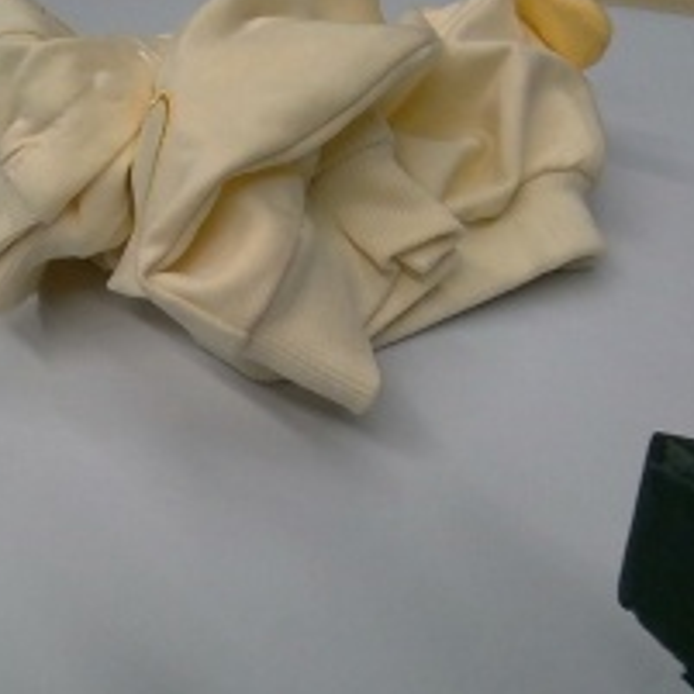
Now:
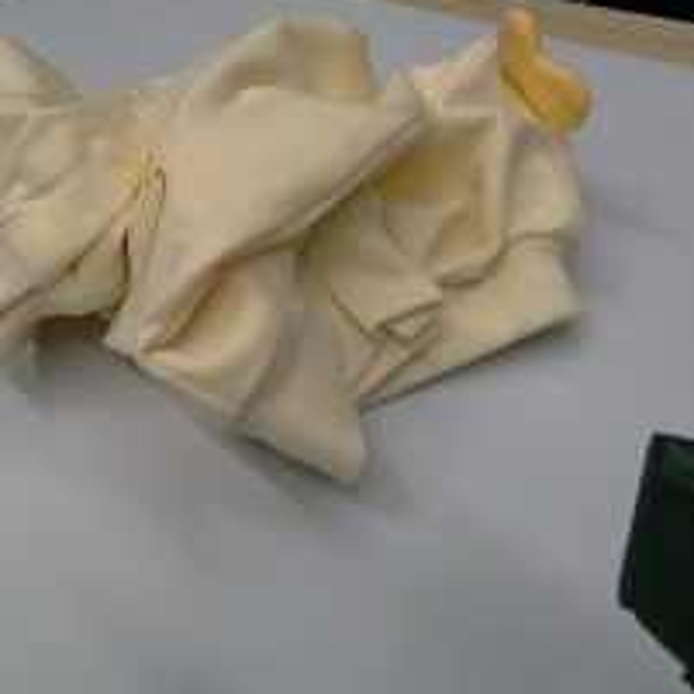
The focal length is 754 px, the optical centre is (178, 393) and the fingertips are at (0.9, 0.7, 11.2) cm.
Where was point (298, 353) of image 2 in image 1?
[307, 281]
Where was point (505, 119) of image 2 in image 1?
[521, 51]
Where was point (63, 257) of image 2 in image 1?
[65, 191]
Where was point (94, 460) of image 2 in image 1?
[97, 405]
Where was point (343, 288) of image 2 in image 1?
[354, 221]
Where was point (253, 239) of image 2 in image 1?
[260, 156]
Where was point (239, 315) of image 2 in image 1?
[246, 236]
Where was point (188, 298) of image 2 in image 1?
[192, 215]
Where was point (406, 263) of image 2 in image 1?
[420, 194]
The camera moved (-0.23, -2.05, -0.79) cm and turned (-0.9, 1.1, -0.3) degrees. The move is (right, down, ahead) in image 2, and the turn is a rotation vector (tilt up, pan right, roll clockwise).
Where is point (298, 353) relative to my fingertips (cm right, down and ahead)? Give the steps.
Same point in image 1: (307, 281)
Lens distortion: small
Without the rotation = (307, 281) rotated by (0.9, -1.1, 0.3) degrees = (293, 270)
Parallax in y = 270 - 353 = -83 px
Pixels from centre = 270 - 393 = -123 px
Depth = (focal length * move down - pixels from centre * move ahead) / parallax = (754 * (-2.05) - (-123) * (-0.79)) / (-83) = (-1545.7 - 97.17) / (-83) = -1642.87 / (-83) = 19.8 cm
Right of the camera = (x - centre x) * depth / focal length = (298 - 178) * 19.8 / 754 = 3.2 cm
Down from the camera = (y - centre y) * depth / focal length = (353 - 393) * 19.8 / 754 = -1.1 cm
Offset = (right, down, depth) - fingertips = (3.2, -1.1, 19.8) - (0.9, 0.7, 11.2) = (2.3, -1.8, 8.6) cm
Between the fingers? no
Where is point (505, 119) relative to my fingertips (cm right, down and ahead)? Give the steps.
Same point in image 1: (521, 51)
Lens distortion: small
Without the rotation = (521, 51) rotated by (0.9, -1.1, 0.3) degrees = (508, 41)
Parallax in y = 41 - 119 = -78 px
Pixels from centre = 41 - 393 = -352 px
Depth = (focal length * move down - pixels from centre * move ahead) / parallax = (754 * (-2.05) - (-352) * (-0.79)) / (-78) = (-1545.7 - 278.08) / (-78) = -1823.78 / (-78) = 23.4 cm
Right of the camera = (x - centre x) * depth / focal length = (505 - 178) * 23.4 / 754 = 10.1 cm
Down from the camera = (y - centre y) * depth / focal length = (119 - 393) * 23.4 / 754 = -8.5 cm
Offset = (right, down, depth) - fingertips = (10.1, -8.5, 23.4) - (0.9, 0.7, 11.2) = (9.2, -9.2, 12.2) cm
Between the fingers? no
